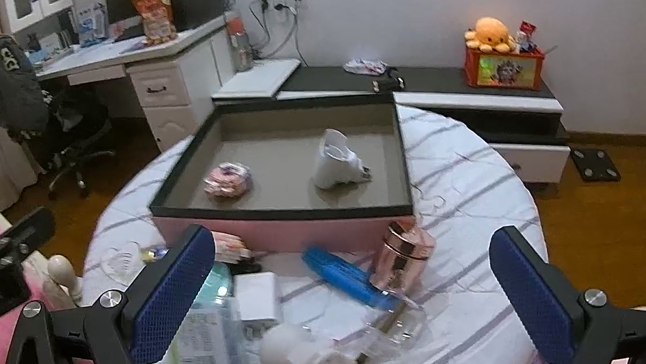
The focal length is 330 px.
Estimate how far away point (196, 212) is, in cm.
30.2
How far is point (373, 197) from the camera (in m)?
0.37
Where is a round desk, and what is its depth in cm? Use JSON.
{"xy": [463, 197], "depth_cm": 36.0}
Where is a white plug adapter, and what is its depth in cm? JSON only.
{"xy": [337, 165], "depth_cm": 36.0}
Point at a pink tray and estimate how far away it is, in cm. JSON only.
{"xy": [281, 232], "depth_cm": 30.5}
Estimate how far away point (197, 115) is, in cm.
128.1
